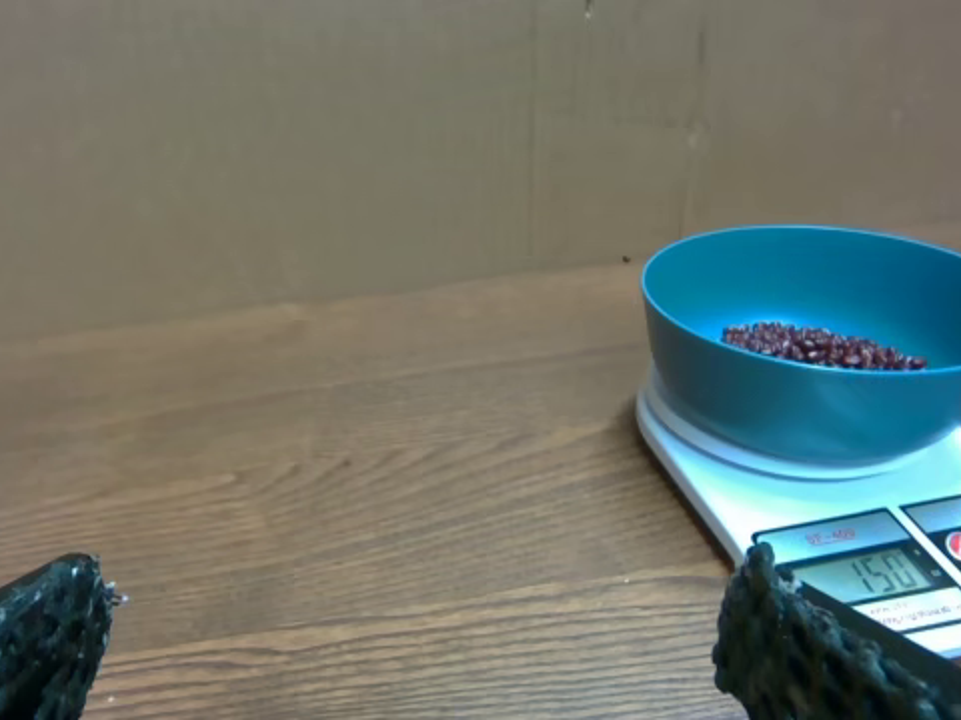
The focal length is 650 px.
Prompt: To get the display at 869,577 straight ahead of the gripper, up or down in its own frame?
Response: down

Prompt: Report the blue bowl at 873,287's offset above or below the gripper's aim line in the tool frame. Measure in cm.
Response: 5.2 cm down

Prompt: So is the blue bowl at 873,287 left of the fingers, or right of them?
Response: right

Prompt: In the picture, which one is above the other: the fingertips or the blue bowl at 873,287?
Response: the blue bowl at 873,287

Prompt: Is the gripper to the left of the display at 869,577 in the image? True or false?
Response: true

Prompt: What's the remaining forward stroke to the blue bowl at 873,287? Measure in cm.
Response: ~28.0 cm

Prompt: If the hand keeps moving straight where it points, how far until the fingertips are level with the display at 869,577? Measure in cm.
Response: ~13.3 cm

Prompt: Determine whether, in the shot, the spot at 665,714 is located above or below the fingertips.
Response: below

